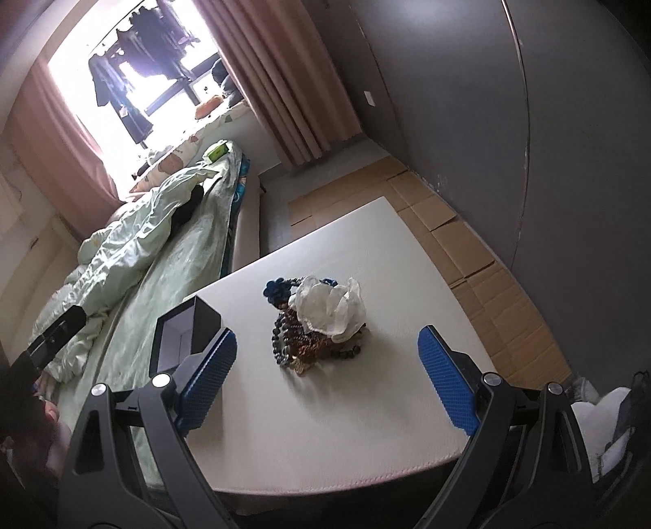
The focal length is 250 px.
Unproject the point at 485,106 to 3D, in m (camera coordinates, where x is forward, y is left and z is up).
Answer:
(0.410, -0.371, 0.361)

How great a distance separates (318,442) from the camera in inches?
7.89

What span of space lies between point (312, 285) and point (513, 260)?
66.2cm

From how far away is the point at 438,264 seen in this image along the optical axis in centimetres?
78.4

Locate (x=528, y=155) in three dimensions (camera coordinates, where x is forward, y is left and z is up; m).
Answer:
(0.363, -0.428, 0.224)

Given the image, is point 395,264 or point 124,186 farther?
point 124,186

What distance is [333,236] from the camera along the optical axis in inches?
15.39

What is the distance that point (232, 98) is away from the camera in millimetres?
1400

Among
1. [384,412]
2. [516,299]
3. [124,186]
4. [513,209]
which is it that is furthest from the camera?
[124,186]

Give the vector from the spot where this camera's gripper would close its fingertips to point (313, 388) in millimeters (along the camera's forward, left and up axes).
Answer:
(117, 14, -100)

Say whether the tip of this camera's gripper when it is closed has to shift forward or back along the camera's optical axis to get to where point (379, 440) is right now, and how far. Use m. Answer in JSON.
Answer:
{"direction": "forward", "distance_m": 0.051}

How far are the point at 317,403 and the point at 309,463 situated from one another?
6.7 centimetres

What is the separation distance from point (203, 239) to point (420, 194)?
0.897 meters

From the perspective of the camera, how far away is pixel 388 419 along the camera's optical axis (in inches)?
7.55

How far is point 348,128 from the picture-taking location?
1.557m

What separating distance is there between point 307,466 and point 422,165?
1.129m

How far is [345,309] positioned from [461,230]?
762mm

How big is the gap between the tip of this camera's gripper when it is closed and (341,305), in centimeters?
12.9

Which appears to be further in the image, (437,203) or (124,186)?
(124,186)

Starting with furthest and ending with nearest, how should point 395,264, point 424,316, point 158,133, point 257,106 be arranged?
1. point 158,133
2. point 257,106
3. point 395,264
4. point 424,316

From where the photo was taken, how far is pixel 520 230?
516 mm

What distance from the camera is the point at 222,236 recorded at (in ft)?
2.641

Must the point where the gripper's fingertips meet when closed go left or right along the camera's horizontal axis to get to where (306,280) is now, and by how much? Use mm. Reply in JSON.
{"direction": "left", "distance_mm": 24}

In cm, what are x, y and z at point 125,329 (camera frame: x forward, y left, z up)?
(51.7, 56.5, -19.3)

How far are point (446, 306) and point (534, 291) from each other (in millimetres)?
553

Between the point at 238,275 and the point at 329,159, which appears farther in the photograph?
the point at 329,159

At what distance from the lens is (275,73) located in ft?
3.860
